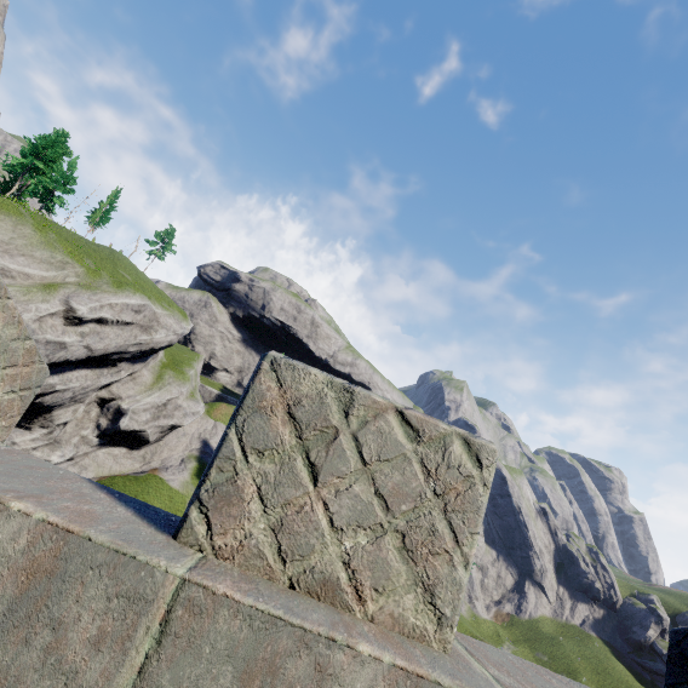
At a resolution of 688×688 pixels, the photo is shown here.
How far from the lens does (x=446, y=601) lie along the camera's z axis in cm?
176

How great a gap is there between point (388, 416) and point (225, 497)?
875 millimetres

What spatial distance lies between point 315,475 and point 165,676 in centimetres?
89

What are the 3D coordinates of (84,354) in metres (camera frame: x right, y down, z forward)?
(-22.94, 0.96, 34.21)

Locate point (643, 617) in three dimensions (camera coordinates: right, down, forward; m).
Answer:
(54.19, 49.47, 68.92)

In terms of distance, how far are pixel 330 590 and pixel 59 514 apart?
3.75ft

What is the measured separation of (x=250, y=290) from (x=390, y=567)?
77833 millimetres

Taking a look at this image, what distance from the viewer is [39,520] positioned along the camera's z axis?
1.36 m

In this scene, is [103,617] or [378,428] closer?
[103,617]

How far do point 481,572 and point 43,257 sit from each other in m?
88.0

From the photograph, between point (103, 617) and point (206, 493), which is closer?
point (103, 617)

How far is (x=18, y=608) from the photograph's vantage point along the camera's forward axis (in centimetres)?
127

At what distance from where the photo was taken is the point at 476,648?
2004 mm

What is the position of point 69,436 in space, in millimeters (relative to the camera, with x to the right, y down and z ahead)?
(-28733, 9768, 40375)

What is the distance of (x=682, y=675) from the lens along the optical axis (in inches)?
105

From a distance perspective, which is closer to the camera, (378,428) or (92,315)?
(378,428)

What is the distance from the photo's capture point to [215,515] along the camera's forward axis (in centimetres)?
175

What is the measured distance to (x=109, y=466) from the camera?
44.2 metres

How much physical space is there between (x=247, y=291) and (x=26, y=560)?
256 feet

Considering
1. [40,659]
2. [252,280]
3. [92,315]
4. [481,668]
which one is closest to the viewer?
[40,659]

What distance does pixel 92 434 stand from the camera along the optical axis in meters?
42.4

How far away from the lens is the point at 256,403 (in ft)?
6.35

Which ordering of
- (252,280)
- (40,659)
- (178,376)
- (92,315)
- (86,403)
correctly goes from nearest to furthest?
(40,659), (92,315), (86,403), (178,376), (252,280)
